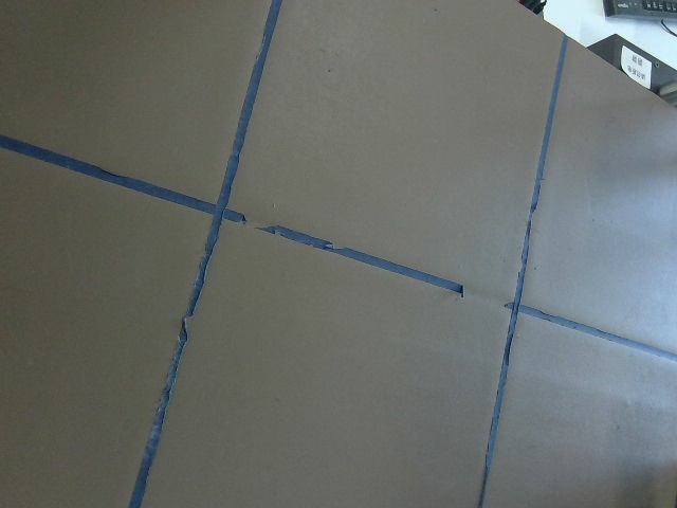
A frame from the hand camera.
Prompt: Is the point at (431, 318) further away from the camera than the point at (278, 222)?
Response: yes

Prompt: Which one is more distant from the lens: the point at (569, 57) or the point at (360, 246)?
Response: point at (569, 57)

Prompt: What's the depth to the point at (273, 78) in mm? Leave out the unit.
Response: 506

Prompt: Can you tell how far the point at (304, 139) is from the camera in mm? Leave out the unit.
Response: 519

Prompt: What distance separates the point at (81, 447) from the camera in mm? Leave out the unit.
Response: 415

